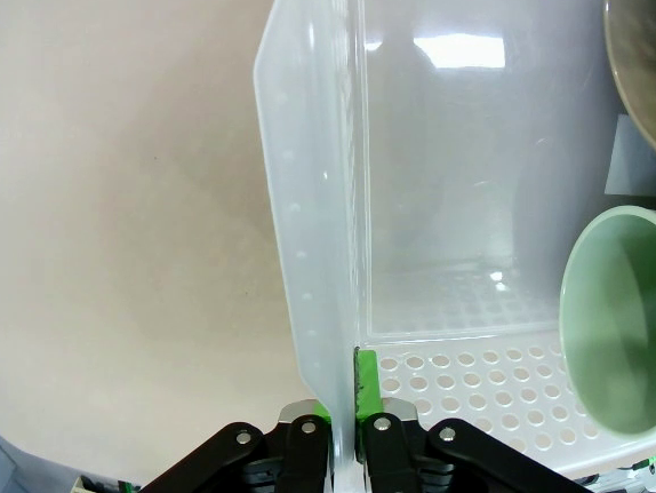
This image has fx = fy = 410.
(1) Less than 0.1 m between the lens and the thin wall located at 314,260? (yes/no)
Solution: Yes
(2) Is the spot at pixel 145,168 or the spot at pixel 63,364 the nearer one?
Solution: spot at pixel 145,168
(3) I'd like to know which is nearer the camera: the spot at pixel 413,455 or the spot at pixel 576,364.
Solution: spot at pixel 413,455
